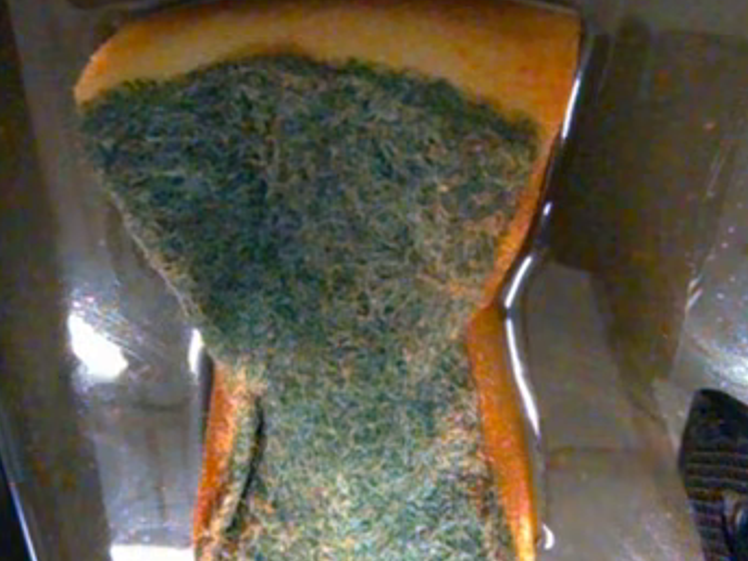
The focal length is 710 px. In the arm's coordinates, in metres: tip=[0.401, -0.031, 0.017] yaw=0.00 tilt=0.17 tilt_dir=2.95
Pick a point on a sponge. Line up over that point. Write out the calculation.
Sponge: pixel (316, 270)
Where the gripper would land: (329, 432)
Offset right in the image ≈ -0.002 m
Offset up in the image ≈ 0.024 m
Image right, in the arm's axes = (cos(yaw), sin(yaw)) = (cos(0.00), sin(0.00)) = (1.000, 0.000)
Image up, in the arm's axes = (-sin(yaw), cos(yaw)) = (0.000, 1.000)
Move = offset right × image right + offset up × image up = -0.002 × (1.000, 0.000) + 0.024 × (0.000, 1.000) = (-0.002, 0.024) m
Goal = tip + move = (0.401, -0.031) + (-0.002, 0.024) = (0.399, -0.007) m
Length of the move = √((-0.002)² + 0.024²) = 0.024 m
Lined up before moving (within 0.02 m)? 0.024 ≥ 0.02, so no
